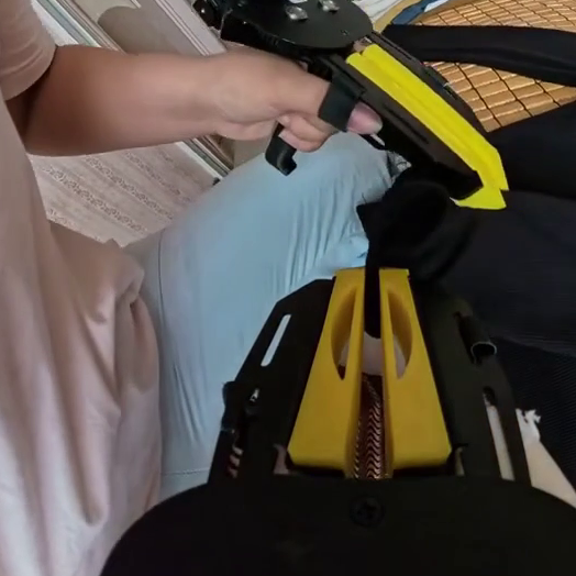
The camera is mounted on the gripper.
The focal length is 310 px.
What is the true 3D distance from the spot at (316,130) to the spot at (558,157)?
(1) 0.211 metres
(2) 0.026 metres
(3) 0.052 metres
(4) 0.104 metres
1
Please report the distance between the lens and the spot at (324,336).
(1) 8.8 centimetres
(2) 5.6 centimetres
1
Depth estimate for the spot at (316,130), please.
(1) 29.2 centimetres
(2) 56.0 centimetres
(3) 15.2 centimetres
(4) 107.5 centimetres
3
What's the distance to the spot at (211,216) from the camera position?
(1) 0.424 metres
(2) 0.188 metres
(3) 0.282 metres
3
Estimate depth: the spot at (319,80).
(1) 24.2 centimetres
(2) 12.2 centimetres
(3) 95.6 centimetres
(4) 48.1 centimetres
2
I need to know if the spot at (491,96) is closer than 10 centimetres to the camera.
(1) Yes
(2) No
2
